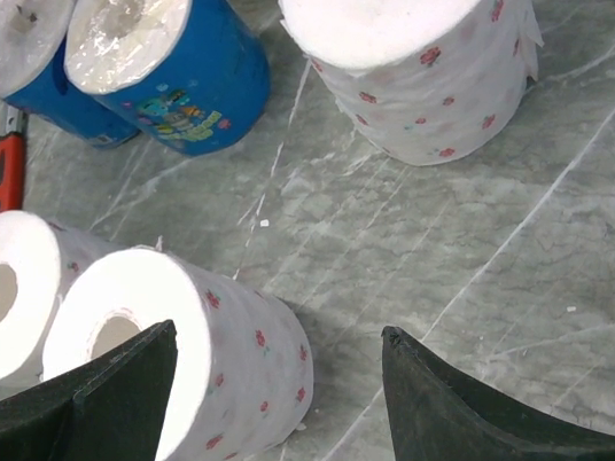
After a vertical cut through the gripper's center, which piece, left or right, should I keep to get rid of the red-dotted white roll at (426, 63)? left
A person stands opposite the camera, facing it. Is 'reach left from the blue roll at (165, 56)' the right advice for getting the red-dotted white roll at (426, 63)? yes
